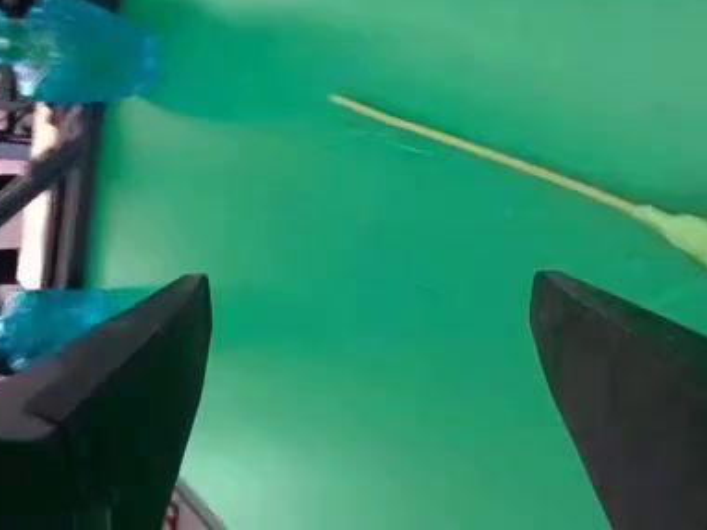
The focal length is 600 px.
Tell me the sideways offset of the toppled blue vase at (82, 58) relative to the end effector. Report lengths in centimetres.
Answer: left by 19.9
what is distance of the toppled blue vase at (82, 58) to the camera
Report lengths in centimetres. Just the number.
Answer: 46.2
